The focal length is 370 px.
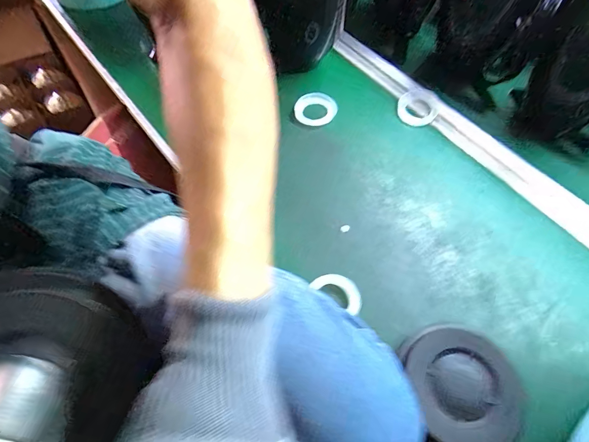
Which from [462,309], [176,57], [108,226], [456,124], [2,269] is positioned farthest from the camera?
[456,124]

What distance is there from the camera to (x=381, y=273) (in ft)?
1.423

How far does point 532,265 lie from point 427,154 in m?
0.191

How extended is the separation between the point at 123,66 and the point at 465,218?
71.1cm

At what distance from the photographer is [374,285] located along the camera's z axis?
0.427 m

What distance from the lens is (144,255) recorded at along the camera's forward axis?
0.332 meters

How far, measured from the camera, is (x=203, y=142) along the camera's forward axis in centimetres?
19.5

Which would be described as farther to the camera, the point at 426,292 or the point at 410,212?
the point at 410,212

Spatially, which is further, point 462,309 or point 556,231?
point 556,231

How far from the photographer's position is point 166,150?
521 millimetres

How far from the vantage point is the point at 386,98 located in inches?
22.34

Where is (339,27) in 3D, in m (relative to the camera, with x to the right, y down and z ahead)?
(0.071, -0.308, 0.584)

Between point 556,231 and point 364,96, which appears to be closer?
point 556,231

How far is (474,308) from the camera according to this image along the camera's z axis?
41.3 cm

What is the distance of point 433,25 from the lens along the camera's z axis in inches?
23.91

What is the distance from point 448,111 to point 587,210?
0.221 metres

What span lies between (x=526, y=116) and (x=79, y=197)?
0.612 meters

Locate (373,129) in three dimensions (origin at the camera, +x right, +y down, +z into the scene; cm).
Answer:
(11.7, -13.5, 54.2)

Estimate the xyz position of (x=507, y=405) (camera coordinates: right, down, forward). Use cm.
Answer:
(20.0, 17.2, 34.3)

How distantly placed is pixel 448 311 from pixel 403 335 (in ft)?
0.217

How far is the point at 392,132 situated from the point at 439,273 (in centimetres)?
22.3

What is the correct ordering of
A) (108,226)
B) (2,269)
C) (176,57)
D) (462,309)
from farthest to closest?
(462,309), (108,226), (2,269), (176,57)

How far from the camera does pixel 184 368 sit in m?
0.158
